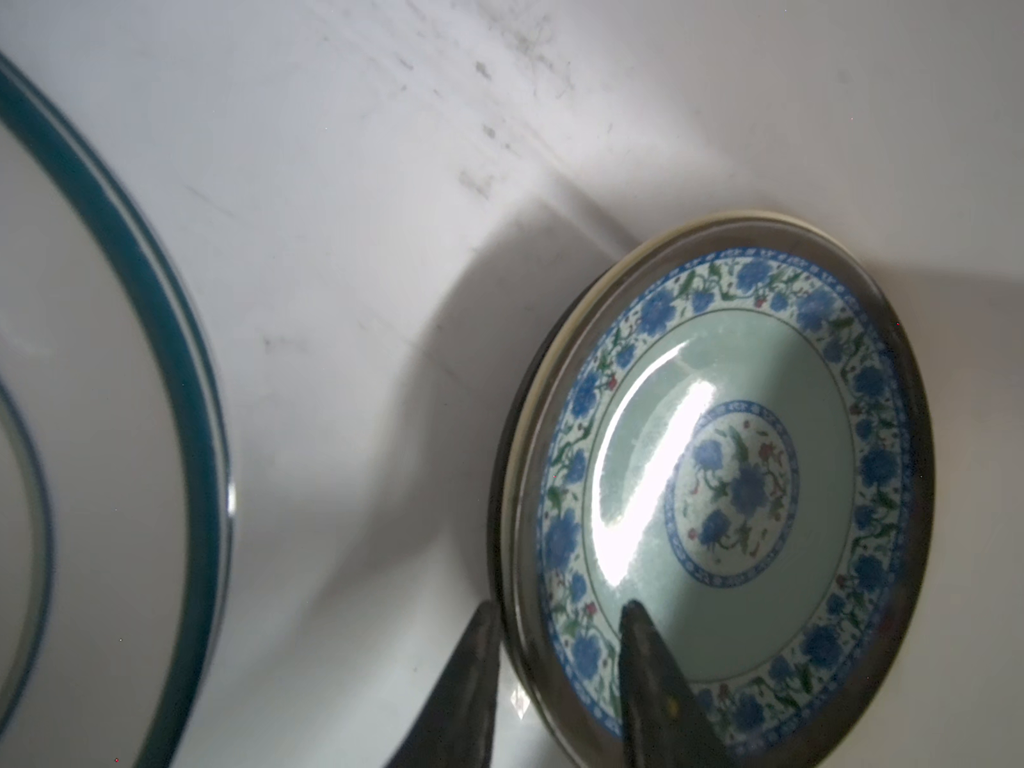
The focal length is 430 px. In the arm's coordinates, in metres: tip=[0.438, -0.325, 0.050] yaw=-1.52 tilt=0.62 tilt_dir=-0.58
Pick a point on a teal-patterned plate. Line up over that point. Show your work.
Teal-patterned plate: pixel (731, 491)
Going straight down, the gripper lands at: (543, 610)
Gap right in the image ≈ 0.067 m
Gap up in the image ≈ 0.018 m
Image right, in the arm's axes = (cos(yaw), sin(yaw)) = (cos(-1.52), sin(-1.52)) = (0.051, -0.999)
Image up, in the arm's axes = (-sin(yaw), cos(yaw)) = (0.999, 0.051)
Move = gap right · image right + gap up · image up = 0.067 · (0.051, -0.999) + 0.018 · (0.999, 0.051) = (0.021, -0.066) m
Goal = tip + move = (0.438, -0.325) + (0.021, -0.066) = (0.459, -0.391) m
Length of the move = √(0.021² + (-0.066)²) = 0.069 m
Lined up before moving (within 0.02 m)? 0.069 ≥ 0.02, so no
